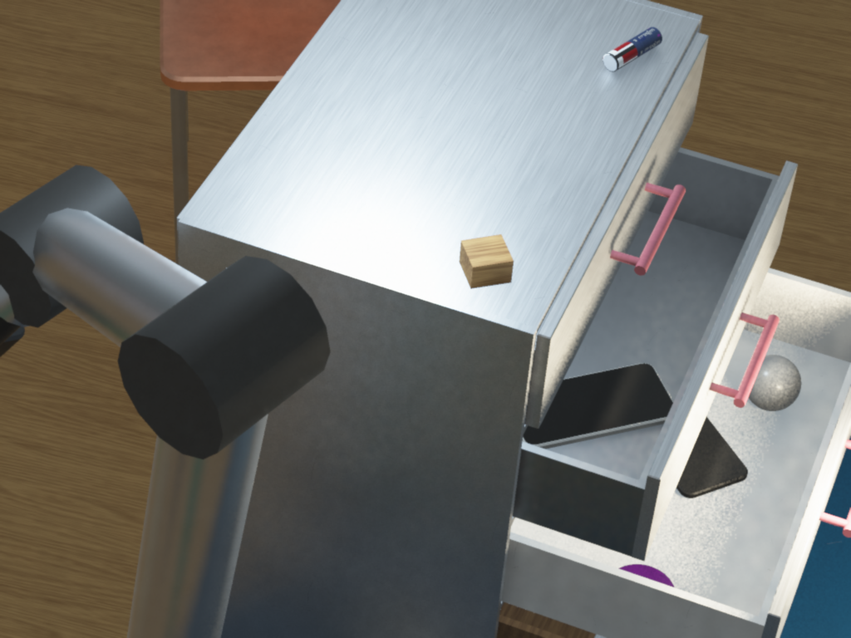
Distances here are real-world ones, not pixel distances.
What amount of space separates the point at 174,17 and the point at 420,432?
2065mm

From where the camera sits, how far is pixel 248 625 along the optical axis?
2.139m

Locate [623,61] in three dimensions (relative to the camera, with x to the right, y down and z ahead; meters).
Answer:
(0.184, -0.239, 1.975)

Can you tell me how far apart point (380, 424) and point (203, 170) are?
2.379 meters

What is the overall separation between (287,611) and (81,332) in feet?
5.985

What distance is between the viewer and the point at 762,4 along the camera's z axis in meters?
4.695

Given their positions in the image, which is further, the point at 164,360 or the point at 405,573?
the point at 405,573

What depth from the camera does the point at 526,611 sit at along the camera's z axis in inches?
83.67

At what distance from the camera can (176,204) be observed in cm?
384.9

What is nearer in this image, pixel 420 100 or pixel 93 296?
pixel 93 296

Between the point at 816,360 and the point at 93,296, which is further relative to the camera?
the point at 816,360

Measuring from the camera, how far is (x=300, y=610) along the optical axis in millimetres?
2089

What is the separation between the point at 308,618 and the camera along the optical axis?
2092 millimetres

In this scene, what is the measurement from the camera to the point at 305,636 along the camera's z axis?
83.25 inches

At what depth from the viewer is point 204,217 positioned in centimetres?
180.3

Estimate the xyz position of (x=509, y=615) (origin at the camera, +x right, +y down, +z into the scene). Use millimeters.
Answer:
(83, 296, 2121)

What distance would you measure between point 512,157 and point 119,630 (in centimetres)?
170.5
